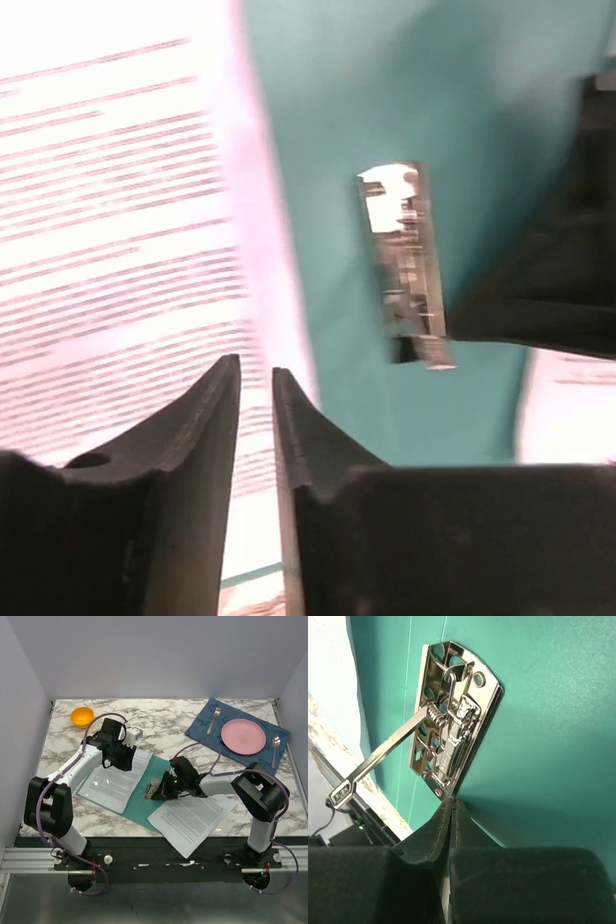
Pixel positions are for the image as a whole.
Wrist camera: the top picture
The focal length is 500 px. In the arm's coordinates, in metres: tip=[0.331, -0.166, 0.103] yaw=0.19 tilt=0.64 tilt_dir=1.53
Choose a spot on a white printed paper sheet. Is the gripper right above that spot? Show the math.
White printed paper sheet: pixel (47, 218)
Spot straight below the gripper: (222, 309)
Offset right in the picture ≈ -0.071 m
Offset up in the picture ≈ 0.042 m
Picture right, in the arm's axes = (cos(yaw), sin(yaw)) = (cos(0.19), sin(0.19)) = (0.982, 0.189)
Picture up, in the arm's axes = (-sin(yaw), cos(yaw)) = (-0.189, 0.982)
Move = offset right * picture right + offset up * picture up = -0.071 * (0.982, 0.189) + 0.042 * (-0.189, 0.982) = (-0.078, 0.028) m
New position = tip + move = (0.331, -0.166) + (-0.078, 0.028) = (0.253, -0.138) m
Length of the move = sqrt((-0.078)^2 + 0.028^2) = 0.083 m
Lined up (within 0.02 m)? 0.083 >= 0.02, so no
